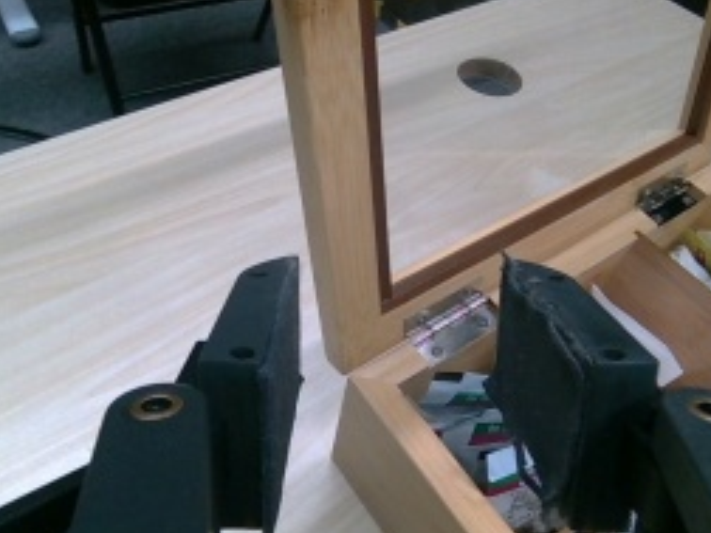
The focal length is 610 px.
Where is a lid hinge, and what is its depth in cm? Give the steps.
Position in the image: (455, 322)
Edge pixels: (441, 303), (464, 346)
Apparent size = √((464 - 441)² + (346 - 303)²) = 49 px
True size ≈ 1.8 cm
Distance = focal length × true size / apparent size = 610 × 1.8 / 49 = 22.4 cm
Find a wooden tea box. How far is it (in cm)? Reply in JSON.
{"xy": [500, 128], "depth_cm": 21.8}
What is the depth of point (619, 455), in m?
0.08
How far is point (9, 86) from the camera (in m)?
1.36
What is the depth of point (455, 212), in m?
0.22
